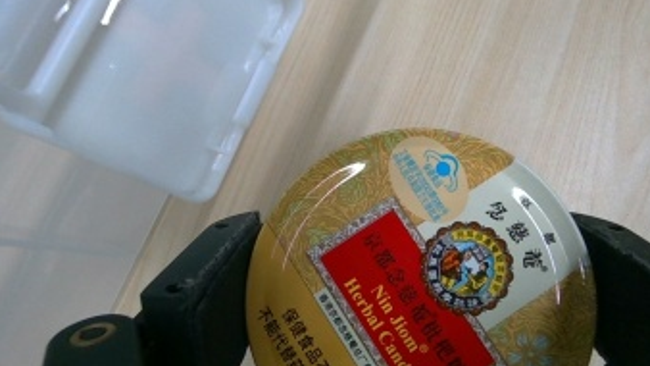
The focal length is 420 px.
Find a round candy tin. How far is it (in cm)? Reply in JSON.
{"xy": [422, 289], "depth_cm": 7.8}
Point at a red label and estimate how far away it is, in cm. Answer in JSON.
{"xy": [435, 355], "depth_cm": 7.7}
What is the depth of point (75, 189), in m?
0.167
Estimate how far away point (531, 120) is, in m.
0.173
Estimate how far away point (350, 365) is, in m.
0.078
